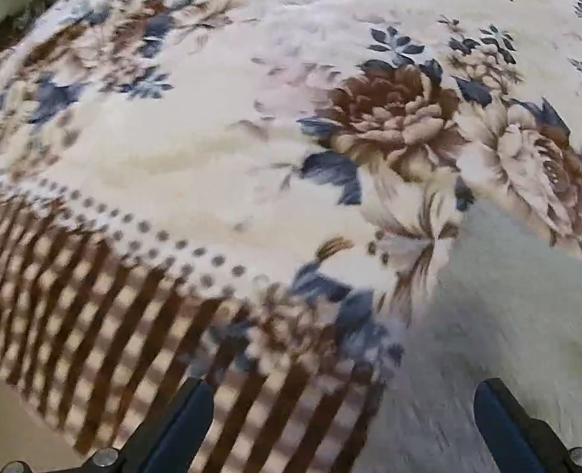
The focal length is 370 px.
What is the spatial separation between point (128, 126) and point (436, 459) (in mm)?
432

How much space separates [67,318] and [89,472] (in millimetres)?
276

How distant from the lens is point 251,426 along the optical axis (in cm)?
25.2

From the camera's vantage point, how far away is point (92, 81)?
16.07 inches

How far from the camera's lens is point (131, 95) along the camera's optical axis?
38.9 centimetres

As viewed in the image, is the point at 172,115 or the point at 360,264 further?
the point at 172,115

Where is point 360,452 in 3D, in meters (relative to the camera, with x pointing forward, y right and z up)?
(0.239, 0.049, -0.161)

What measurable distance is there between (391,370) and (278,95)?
28.5 cm

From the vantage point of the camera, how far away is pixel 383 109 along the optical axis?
0.357m

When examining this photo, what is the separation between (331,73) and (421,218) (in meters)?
0.190

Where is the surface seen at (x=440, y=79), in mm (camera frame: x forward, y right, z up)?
(376, 166, 187)

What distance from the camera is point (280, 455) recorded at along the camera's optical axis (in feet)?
0.795

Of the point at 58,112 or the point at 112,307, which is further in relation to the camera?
the point at 58,112

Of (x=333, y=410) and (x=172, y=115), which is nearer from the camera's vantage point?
(x=333, y=410)

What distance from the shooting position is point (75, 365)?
0.897 feet

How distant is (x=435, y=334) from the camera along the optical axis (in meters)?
0.270

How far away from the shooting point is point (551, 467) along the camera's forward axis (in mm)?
58

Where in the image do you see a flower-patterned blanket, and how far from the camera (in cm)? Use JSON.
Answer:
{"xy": [220, 114], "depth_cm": 36.1}
